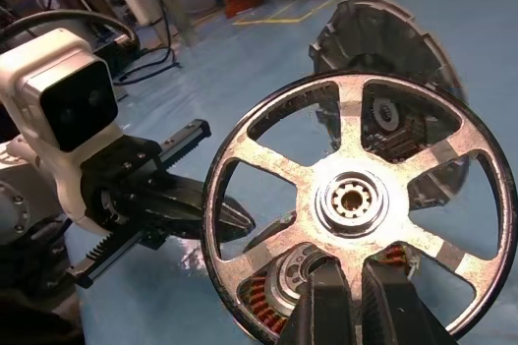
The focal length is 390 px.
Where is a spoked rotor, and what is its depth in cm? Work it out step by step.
Location: (349, 218)
Opposite edges: (205, 212), (516, 200)
Apparent span = sqrt((516 - 205)^2 + (212 - 200)^2) = 311 px
Physical span ≈ 7.7 cm
Depth = focal length * physical span / apparent span = 390 * 7.7 / 311 = 9.7 cm
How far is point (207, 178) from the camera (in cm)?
10.3
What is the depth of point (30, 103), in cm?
17.7
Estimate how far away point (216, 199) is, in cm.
10.3
